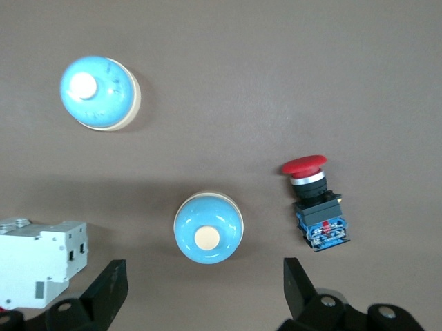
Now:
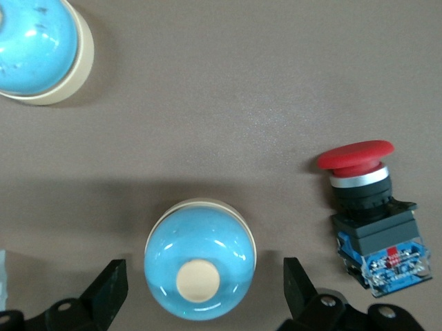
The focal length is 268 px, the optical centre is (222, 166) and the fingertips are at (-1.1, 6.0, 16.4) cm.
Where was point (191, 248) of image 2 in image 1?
[203, 220]
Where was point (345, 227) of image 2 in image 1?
[299, 209]
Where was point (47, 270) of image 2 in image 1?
[111, 236]
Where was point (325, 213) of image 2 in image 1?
[289, 201]
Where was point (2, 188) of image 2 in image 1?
[84, 183]
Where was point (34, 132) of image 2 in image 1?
[104, 148]
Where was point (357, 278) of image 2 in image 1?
[307, 242]
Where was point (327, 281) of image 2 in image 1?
[290, 245]
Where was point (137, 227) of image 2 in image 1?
[168, 209]
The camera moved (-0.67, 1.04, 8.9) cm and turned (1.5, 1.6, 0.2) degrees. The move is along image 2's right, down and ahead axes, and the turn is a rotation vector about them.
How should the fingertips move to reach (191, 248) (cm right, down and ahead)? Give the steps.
Same point in image 1: (203, 220)
Lens distortion: small, but the parallax is too slight for a reliable depth
Depth ≈ 12.5 cm
Right of the camera = (x - centre x) * depth / focal length = (191 - 222) * 12.5 / 268 = -1.4 cm
Down from the camera = (y - centre y) * depth / focal length = (248 - 166) * 12.5 / 268 = 3.8 cm
Offset = (right, down, depth) - fingertips = (-1.4, 3.8, 12.5) - (-1.1, 6.0, 16.4) = (-0.3, -2.2, -3.9) cm
Is that point where the fingertips would close? no
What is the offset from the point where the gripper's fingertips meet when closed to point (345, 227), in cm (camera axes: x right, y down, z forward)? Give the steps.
Same point in image 1: (299, 209)
Lens distortion: small
Without the rotation = (299, 209) rotated by (-1.5, -1.6, -0.2) degrees = (291, 216)
Shift in x = 291 - 345 = -54 px
Pixels from centre = 291 - 222 = 69 px
Depth = (focal length * move right - pixels from centre * move ahead) / shift = (268 * (-0.67) - 69 * 8.9) / (-54) = (-179.56 - 614.1) / (-54) = -793.66 / (-54) = 14.7 cm
Right of the camera = (x - centre x) * depth / focal length = (345 - 222) * 14.7 / 268 = 6.7 cm
Down from the camera = (y - centre y) * depth / focal length = (227 - 166) * 14.7 / 268 = 3.3 cm
Offset = (right, down, depth) - fingertips = (6.7, 3.3, 14.7) - (-1.1, 6.0, 16.4) = (7.8, -2.7, -1.7) cm
Is that point where the fingertips would close? no
